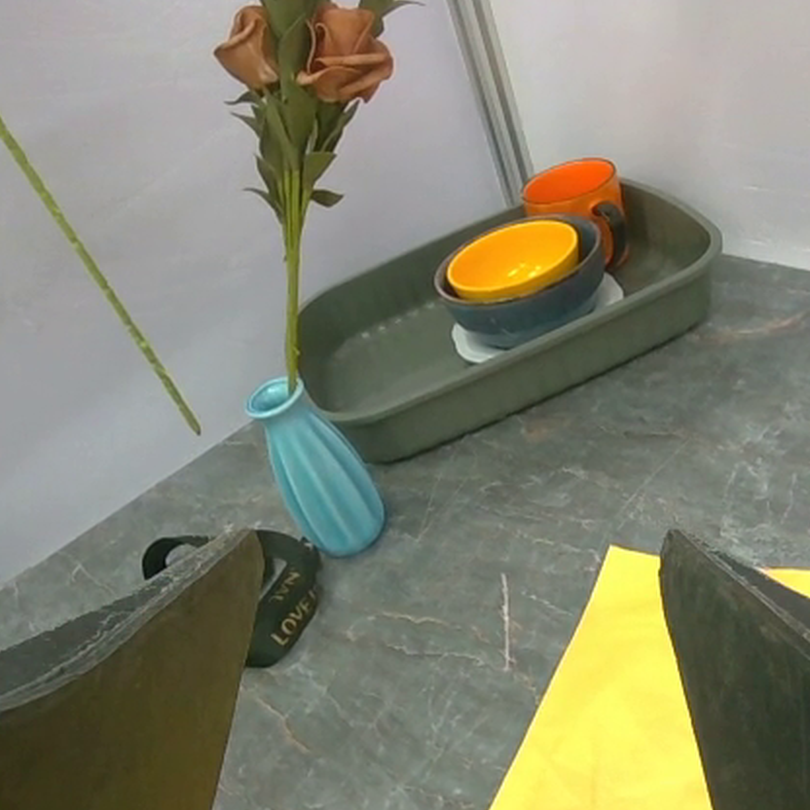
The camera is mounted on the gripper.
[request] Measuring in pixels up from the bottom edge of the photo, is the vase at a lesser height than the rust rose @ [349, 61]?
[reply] Yes
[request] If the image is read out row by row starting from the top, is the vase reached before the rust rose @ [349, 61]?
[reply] No
